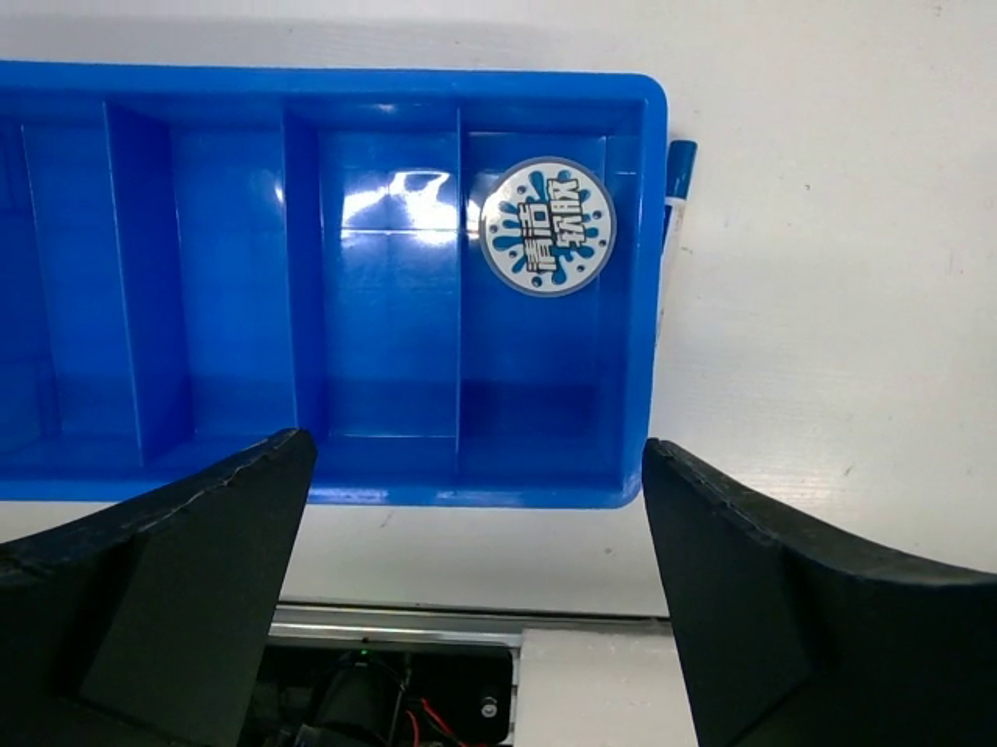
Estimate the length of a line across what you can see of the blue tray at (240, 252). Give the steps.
Real size ≈ 19.5 cm
Edge pixels: (326, 502), (333, 71)
Size in pixels = √((333 − 326)² + (502 − 71)²) = 431 px
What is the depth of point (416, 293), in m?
0.356
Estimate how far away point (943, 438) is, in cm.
38.4
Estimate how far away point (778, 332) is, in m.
0.368
